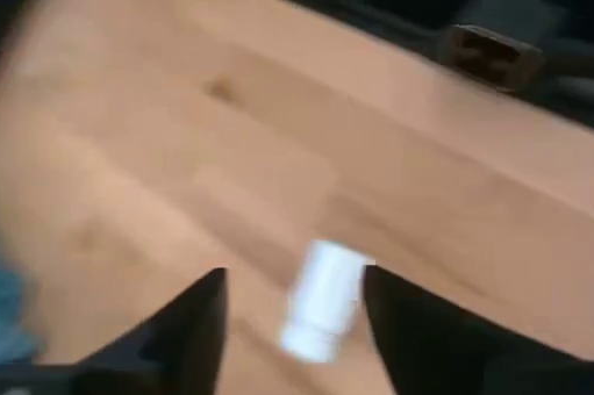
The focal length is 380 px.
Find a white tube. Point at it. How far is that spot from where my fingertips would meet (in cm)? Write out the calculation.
Where the fingertips would meet: at (292, 278), depth ~ 11.0 cm
White tube: at (324, 299), depth ~ 24.6 cm
Ahead = object depth - fingertip depth = 24.6 - 11.0 = 13.6 cm
Right of the fingertips ~ 3.4 cm
Down from the fingertips ~ 3.7 cm
Straight-line distance = sqrt(ahead**2 + right**2 + down**2) = sqrt(13.6**2 + 3.4**2 + 3.7**2) = 14.5 cm
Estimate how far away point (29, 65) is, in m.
0.430
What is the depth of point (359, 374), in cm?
25.2
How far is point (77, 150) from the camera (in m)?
0.381
